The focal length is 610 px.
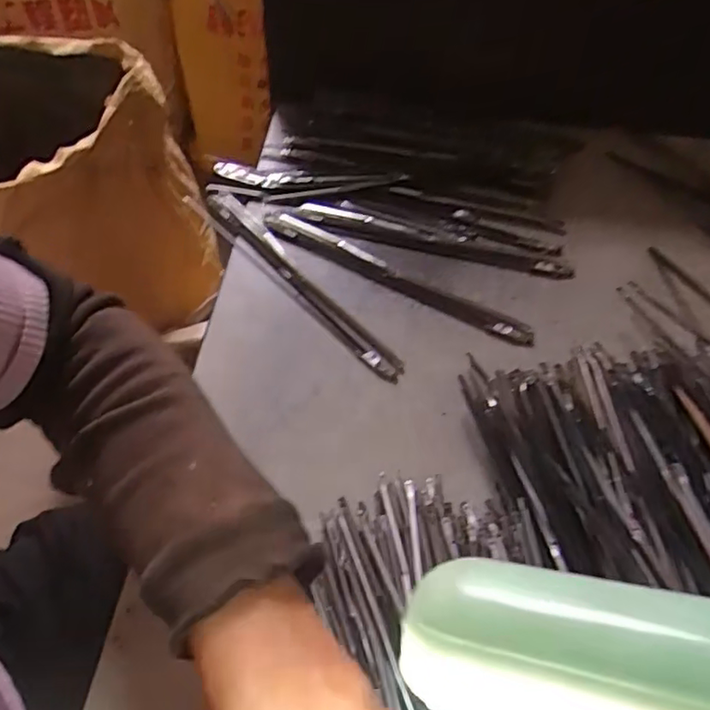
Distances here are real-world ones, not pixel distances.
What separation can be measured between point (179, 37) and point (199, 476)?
4.222 ft

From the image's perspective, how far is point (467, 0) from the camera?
0.433 meters

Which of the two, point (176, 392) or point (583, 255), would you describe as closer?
point (176, 392)

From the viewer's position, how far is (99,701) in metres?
0.261

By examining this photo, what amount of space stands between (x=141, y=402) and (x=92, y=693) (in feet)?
0.476

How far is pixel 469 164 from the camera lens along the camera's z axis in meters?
0.438

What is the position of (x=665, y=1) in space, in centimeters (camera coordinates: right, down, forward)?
(19.2, -21.9, 40.9)

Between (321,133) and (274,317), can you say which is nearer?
(274,317)

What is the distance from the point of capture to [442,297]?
39.1 centimetres

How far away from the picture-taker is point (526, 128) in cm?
44.9

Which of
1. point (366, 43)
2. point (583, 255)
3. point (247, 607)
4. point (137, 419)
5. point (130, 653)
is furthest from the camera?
point (366, 43)

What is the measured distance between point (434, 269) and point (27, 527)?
1.147ft

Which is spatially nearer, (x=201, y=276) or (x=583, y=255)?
(x=583, y=255)

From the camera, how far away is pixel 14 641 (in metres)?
0.362

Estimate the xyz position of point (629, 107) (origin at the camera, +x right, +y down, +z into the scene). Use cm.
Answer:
(20.2, -18.2, 47.9)

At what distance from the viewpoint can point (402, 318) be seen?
38.1cm

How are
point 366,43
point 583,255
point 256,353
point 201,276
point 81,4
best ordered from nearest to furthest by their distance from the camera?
point 256,353, point 583,255, point 366,43, point 201,276, point 81,4

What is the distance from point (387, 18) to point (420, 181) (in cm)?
11.7

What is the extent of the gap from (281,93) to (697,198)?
31.1 centimetres

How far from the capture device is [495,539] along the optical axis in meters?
0.285

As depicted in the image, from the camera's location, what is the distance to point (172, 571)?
195mm

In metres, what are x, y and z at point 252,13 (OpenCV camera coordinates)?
(-0.198, -0.646, 1.190)

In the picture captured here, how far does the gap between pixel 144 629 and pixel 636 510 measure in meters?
0.239
